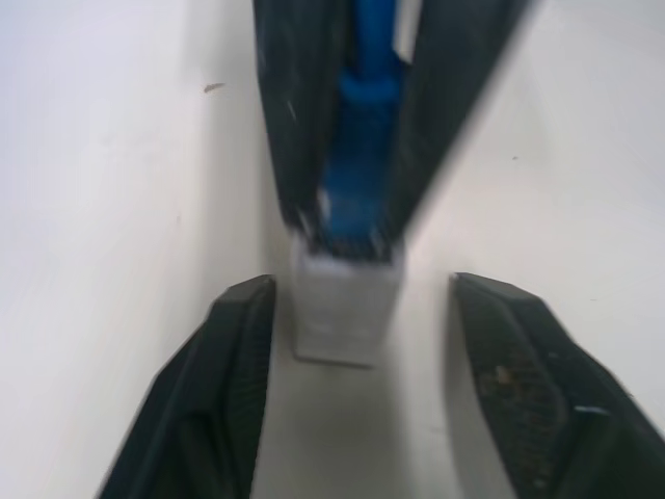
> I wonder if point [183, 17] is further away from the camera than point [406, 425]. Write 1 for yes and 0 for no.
1
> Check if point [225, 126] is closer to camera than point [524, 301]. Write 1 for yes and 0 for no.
0
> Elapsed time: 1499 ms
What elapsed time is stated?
1499 ms
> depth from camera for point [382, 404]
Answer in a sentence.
It's 95 millimeters away.
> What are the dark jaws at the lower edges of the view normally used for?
They are normally used for grasping and holding objects.
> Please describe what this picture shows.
A blurry close-up shows the dark jaws of a gripper around a small whitish block-like object on a pale surface, with a dark and blue object extending above it.
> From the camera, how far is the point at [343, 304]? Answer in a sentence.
The point at [343, 304] sits about 80 millimeters away.
